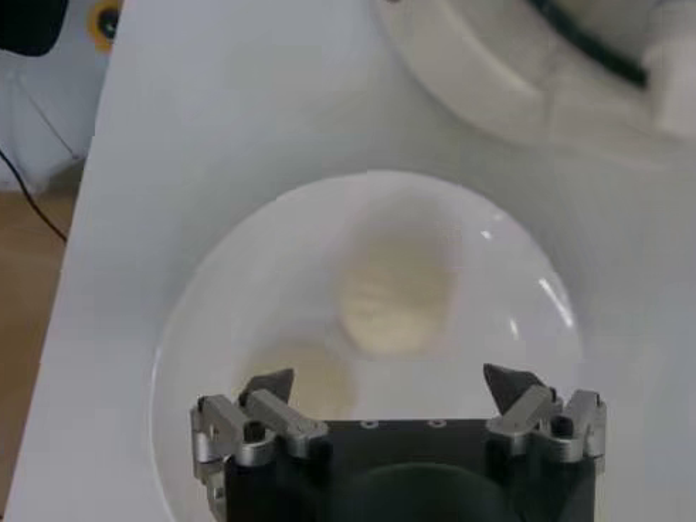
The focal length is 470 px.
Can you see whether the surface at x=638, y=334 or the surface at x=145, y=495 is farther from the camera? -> the surface at x=638, y=334
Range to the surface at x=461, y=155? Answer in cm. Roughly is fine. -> 36 cm
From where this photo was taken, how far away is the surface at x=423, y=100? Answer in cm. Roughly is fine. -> 35 cm
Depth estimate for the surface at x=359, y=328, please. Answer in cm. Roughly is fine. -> 34 cm
